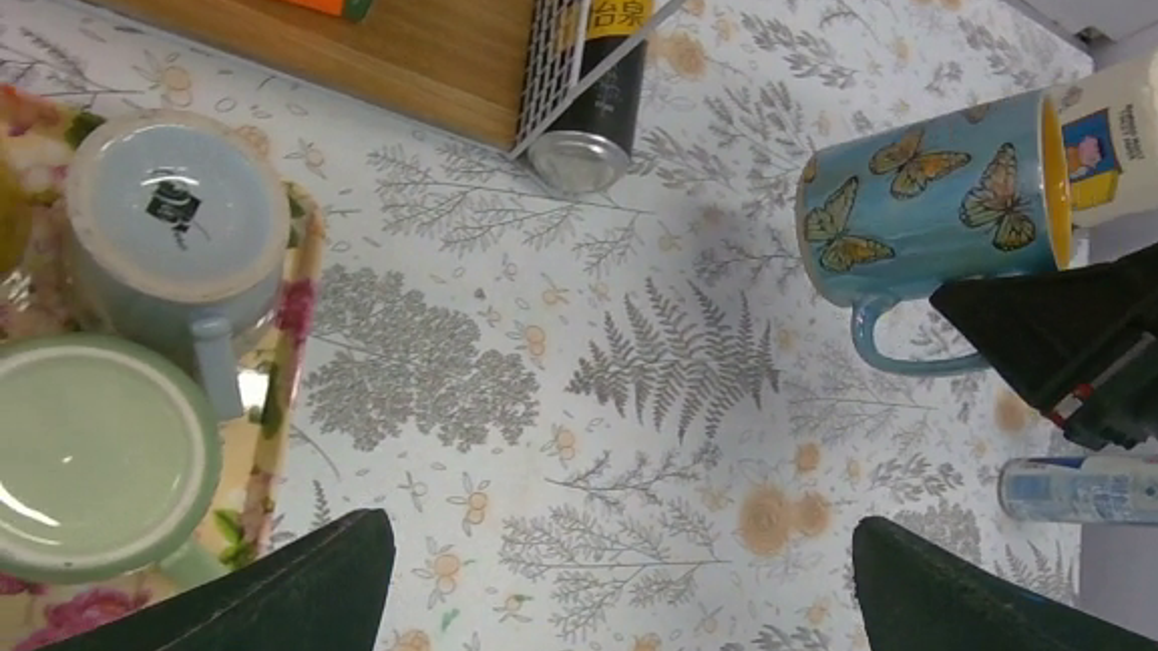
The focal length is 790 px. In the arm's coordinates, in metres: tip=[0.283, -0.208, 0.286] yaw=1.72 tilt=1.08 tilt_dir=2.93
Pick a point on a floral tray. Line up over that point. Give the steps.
Floral tray: at (43, 131)
Where the gripper would land: (315, 521)
Offset right in the image ≈ -0.116 m
Offset up in the image ≈ 0.158 m
Image right, in the arm's axes = (cos(yaw), sin(yaw)) = (cos(1.72), sin(1.72)) = (-0.149, 0.989)
Image up, in the arm's axes = (-sin(yaw), cos(yaw)) = (-0.989, -0.149)
Move = offset right * image right + offset up * image up = -0.116 * (-0.149, 0.989) + 0.158 * (-0.989, -0.149) = (-0.139, -0.138) m
Goal = tip + move = (0.283, -0.208) + (-0.139, -0.138) = (0.144, -0.346) m
Length of the move = sqrt((-0.139)^2 + (-0.138)^2) = 0.196 m
Lined up before the move (within 0.02 m)? 0.196 >= 0.02, so no
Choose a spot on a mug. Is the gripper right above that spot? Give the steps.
Mug: at (921, 205)
Where the gripper would land: (315, 521)
Offset right in the image ≈ 0.215 m
Offset up in the image ≈ 0.144 m
Image right, in the arm's axes = (cos(yaw), sin(yaw)) = (cos(1.72), sin(1.72)) = (-0.149, 0.989)
Image up, in the arm's axes = (-sin(yaw), cos(yaw)) = (-0.989, -0.149)
Move = offset right * image right + offset up * image up = 0.215 * (-0.149, 0.989) + 0.144 * (-0.989, -0.149) = (-0.174, 0.191) m
Goal = tip + move = (0.283, -0.208) + (-0.174, 0.191) = (0.109, -0.017) m
Length of the move = sqrt((-0.174)^2 + 0.191^2) = 0.258 m
Lined up (within 0.02 m)? 0.258 >= 0.02, so no
